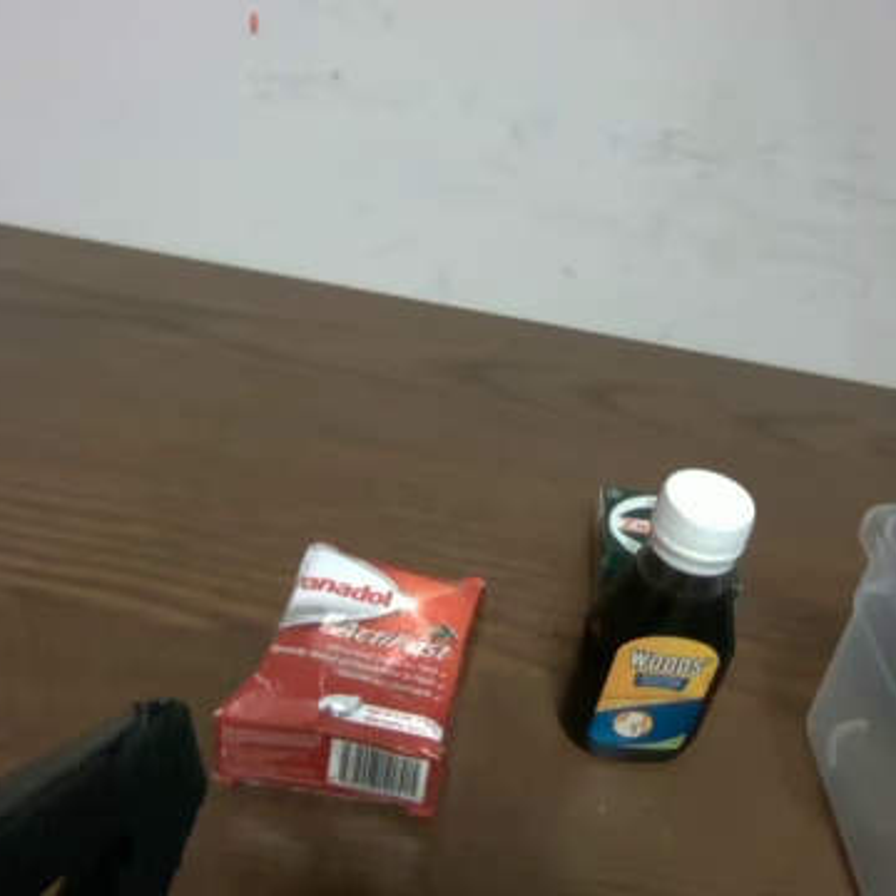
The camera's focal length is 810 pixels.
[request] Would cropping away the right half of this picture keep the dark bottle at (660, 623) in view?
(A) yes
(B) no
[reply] (B)
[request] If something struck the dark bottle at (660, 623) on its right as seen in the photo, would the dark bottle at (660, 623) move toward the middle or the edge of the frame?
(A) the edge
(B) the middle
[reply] (B)
